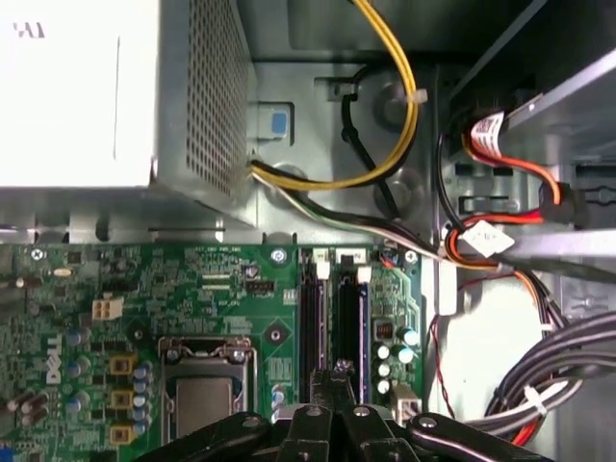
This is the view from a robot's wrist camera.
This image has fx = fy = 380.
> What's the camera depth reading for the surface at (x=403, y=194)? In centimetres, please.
About 22.3 cm
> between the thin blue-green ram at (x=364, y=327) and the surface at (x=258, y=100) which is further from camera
The surface at (x=258, y=100)
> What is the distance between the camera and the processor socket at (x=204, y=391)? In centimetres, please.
About 20.1 cm
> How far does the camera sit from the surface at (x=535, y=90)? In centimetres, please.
About 13.7 cm
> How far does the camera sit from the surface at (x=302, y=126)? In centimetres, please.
About 22.5 cm
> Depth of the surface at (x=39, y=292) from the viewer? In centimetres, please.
About 20.9 cm
